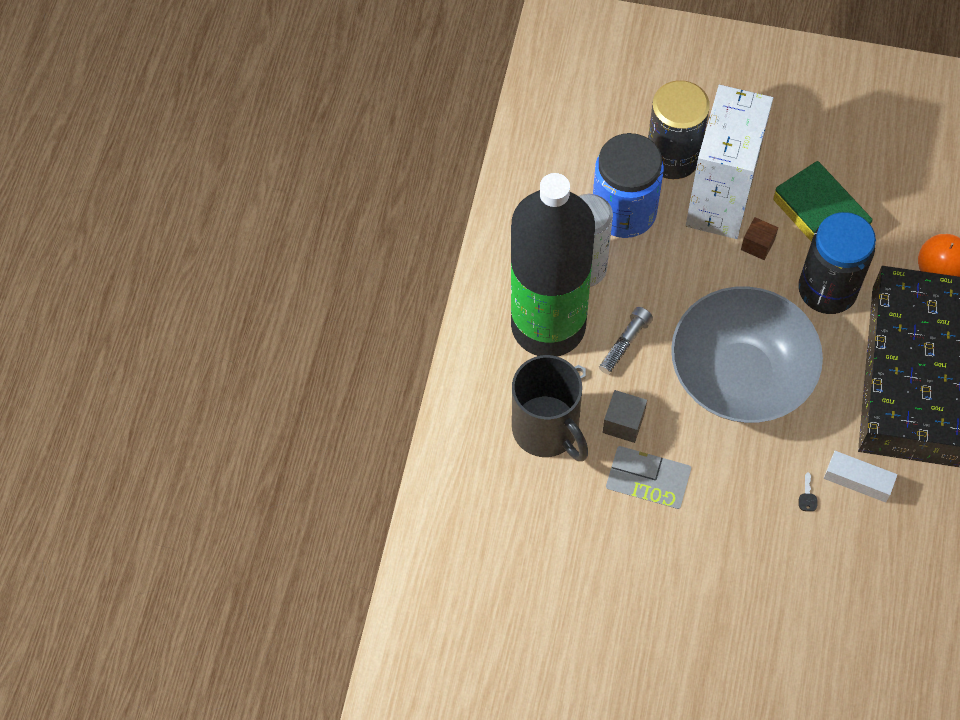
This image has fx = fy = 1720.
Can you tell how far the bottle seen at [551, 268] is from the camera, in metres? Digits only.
1.79
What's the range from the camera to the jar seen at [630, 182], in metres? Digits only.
1.95
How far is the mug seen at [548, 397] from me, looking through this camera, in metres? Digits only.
1.97
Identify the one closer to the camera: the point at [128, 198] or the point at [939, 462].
point at [939, 462]
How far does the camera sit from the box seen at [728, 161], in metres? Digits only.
1.92
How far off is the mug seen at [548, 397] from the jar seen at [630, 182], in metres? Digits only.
0.26
